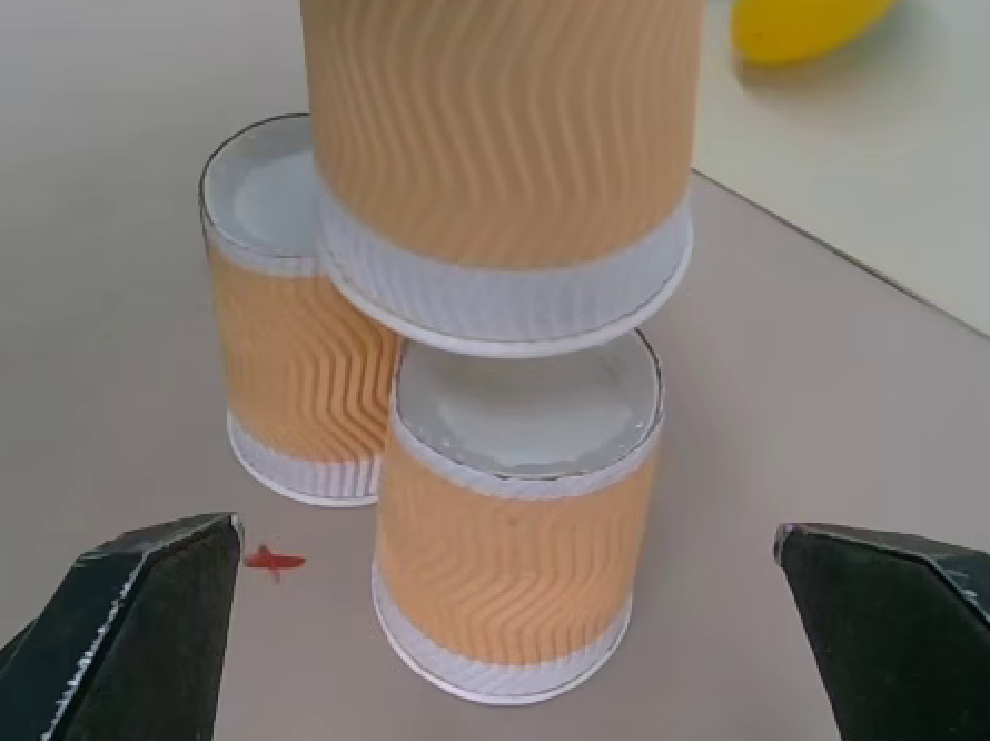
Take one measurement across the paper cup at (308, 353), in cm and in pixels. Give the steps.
Physical size ≈ 10.4 cm
Edges: (280, 119), (326, 504)
Size in the image = √((326 − 280)² + (504 − 119)²) = 388 px
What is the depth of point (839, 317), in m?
0.320
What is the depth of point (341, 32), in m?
0.125
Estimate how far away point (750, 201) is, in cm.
35.6
